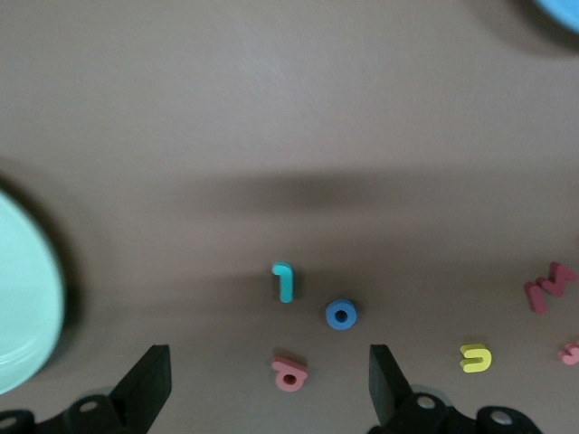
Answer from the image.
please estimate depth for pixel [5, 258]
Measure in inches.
10.8 inches
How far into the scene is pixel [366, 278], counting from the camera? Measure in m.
0.291 metres
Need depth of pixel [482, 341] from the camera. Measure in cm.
30.8 centimetres
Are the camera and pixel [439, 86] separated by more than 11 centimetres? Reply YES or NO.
YES
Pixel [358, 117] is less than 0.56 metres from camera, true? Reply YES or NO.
YES
